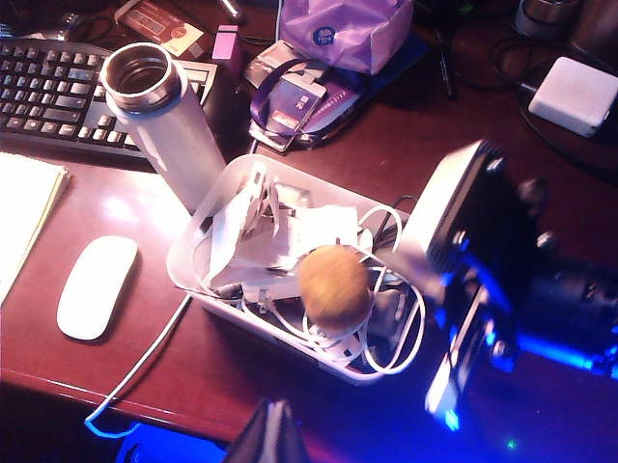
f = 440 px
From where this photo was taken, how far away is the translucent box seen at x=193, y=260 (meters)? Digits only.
0.421
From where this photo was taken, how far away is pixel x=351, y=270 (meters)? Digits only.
0.365
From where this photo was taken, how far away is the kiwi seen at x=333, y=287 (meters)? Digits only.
0.355
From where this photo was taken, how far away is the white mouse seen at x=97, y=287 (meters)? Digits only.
0.471
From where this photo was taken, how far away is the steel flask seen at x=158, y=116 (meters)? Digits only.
0.347
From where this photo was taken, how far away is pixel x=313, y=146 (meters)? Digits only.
0.542
